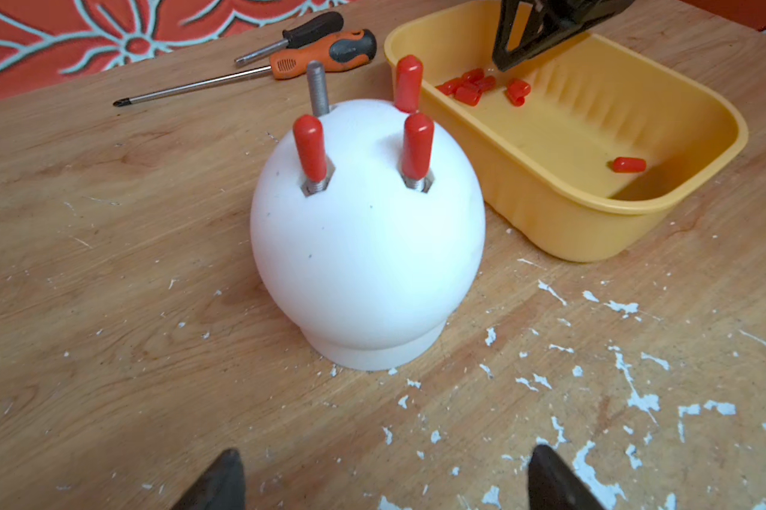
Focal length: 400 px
To point my fingers straight at the orange-handled screwdriver, up or down in my image? -> up
how far do I still have to push forward to be even with the orange-handled screwdriver -> around 378 millimeters
Please report the left/right offset of the orange-handled screwdriver from the gripper. -> left by 37 millimeters
How far forward along the tool axis does the yellow tray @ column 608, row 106 sit relative to the gripper's fingertips? -> around 291 millimeters
